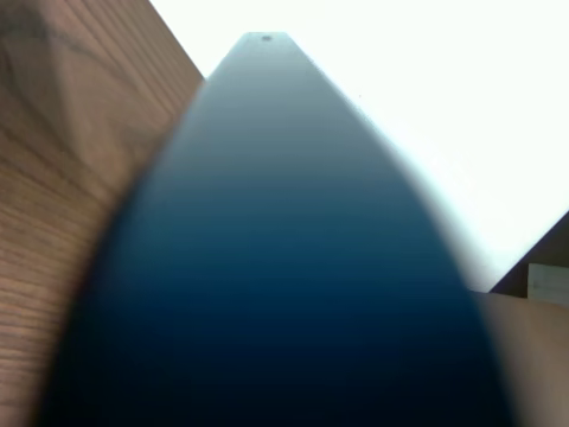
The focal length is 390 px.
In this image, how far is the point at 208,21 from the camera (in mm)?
293

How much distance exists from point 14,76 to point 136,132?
9.7 cm

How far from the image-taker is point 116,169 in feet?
0.867

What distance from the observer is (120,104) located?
261 millimetres

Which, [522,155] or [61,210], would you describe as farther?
[522,155]

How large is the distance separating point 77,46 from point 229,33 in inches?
4.76

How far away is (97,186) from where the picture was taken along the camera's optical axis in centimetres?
25.0

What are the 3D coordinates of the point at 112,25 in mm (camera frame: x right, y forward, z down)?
(-115, 246, -125)

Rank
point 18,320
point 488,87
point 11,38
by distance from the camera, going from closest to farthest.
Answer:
point 11,38
point 18,320
point 488,87

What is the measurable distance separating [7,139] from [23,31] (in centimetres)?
5.7

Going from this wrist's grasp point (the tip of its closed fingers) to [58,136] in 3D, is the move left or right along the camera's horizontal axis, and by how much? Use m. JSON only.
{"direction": "left", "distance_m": 0.125}

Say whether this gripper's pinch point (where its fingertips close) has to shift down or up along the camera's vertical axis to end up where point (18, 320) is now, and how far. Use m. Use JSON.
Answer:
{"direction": "down", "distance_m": 0.027}

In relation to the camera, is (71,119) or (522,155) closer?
(71,119)

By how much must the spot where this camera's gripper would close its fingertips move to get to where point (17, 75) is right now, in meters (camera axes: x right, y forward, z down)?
(-0.131, 0.095, -0.106)

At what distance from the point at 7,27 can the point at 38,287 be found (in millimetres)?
142

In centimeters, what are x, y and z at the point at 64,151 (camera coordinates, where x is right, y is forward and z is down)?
(-13.4, 22.2, -3.8)

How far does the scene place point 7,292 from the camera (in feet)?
0.649

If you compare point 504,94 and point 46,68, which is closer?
point 46,68

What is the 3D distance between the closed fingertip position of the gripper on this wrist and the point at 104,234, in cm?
20.5

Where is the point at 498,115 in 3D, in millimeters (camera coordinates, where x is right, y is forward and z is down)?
(187, 354, -86)

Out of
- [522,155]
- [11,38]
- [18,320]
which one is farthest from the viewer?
[522,155]

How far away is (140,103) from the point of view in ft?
0.917

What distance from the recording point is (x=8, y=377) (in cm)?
20.3

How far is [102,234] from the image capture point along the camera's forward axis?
259 mm

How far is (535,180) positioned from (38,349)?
481mm

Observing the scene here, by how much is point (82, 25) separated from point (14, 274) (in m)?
0.153

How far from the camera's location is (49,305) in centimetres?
22.3
